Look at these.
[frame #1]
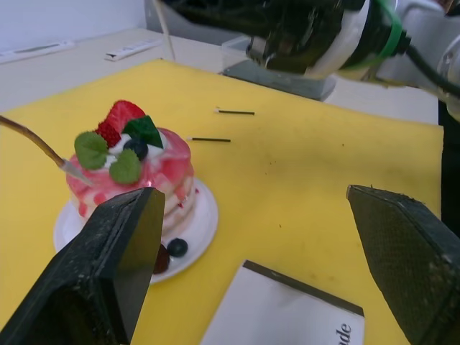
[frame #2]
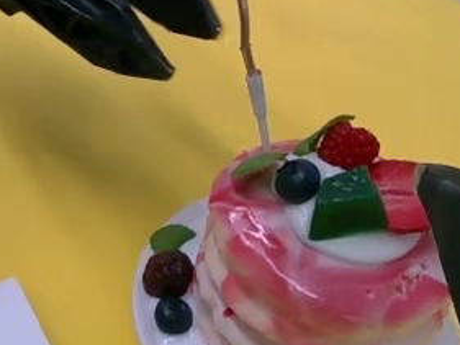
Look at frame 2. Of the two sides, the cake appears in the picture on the right.
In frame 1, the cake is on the left.
